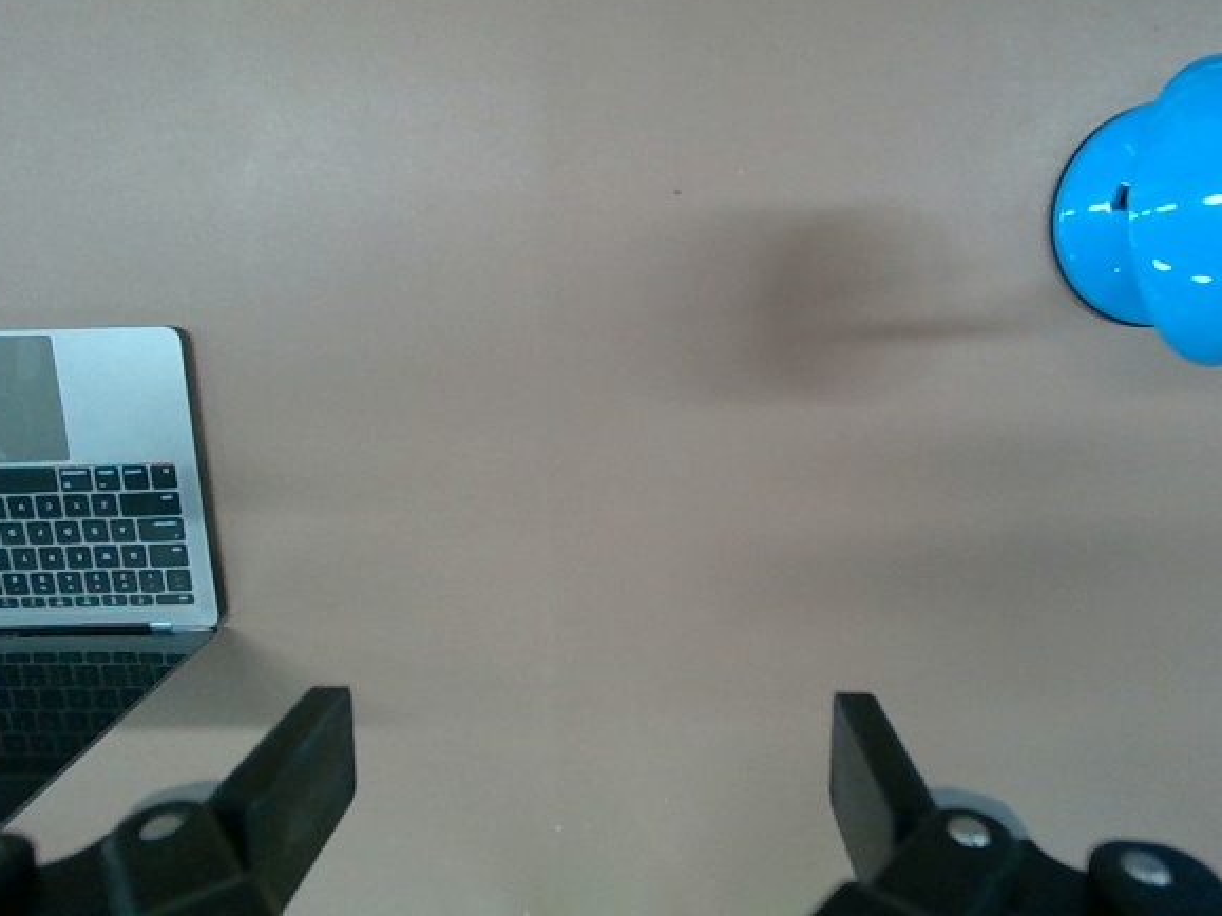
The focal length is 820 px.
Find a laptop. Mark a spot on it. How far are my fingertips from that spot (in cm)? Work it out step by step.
Where the fingertips would meet: pixel (599, 710), depth ≈ 16.4 cm
Laptop: pixel (96, 583), depth ≈ 56.4 cm
Forward = object depth - fingertip depth = 56.4 - 16.4 = 40.0 cm
Right of the fingertips ≈ -37.8 cm
Down from the fingertips ≈ 5.9 cm
Distance = sqrt(forward^2 + right^2 + down^2) = sqrt(40.0^2 + (-37.8)^2 + 5.9^2) = 55.4 cm
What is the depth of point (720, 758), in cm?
59.4
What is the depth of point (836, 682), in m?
0.583
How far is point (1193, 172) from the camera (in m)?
0.286
